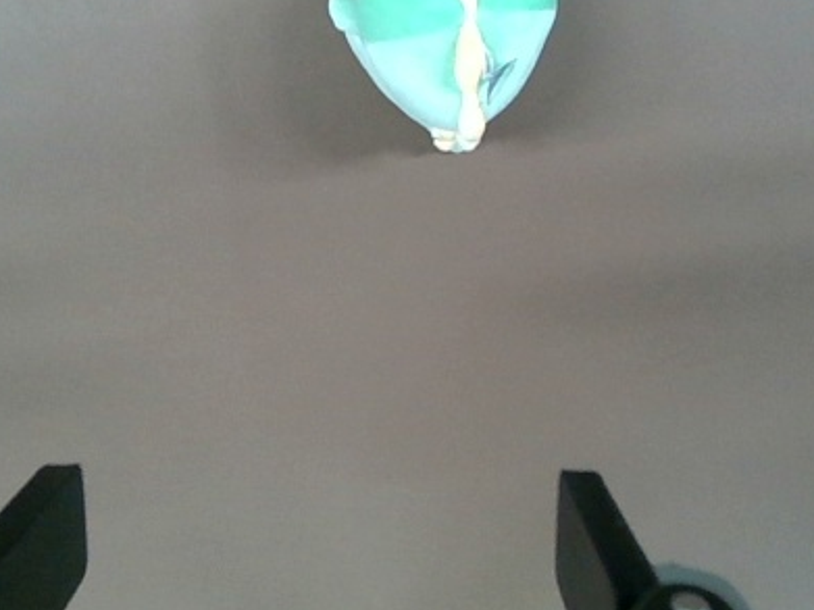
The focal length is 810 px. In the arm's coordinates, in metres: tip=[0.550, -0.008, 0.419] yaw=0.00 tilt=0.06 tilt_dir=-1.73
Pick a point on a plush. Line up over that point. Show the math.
Plush: at (448, 5)
Where the gripper would land: (367, 175)
Error right in the image ~ 0.043 m
Error up in the image ~ 0.109 m
Image right, in the arm's axes = (cos(yaw), sin(yaw)) = (cos(0.00), sin(0.00)) = (1.000, 0.000)
Image up, in the arm's axes = (-sin(yaw), cos(yaw)) = (0.000, 1.000)
Move = error right * image right + error up * image up = 0.043 * (1.000, 0.000) + 0.109 * (0.000, 1.000) = (0.043, 0.109) m
New position = tip + move = (0.550, -0.008) + (0.043, 0.109) = (0.593, 0.101) m
Length of the move = sqrt(0.043**2 + 0.109**2) = 0.117 m
Lined up before moving (within 0.02 m)? 0.117 >= 0.02, so no
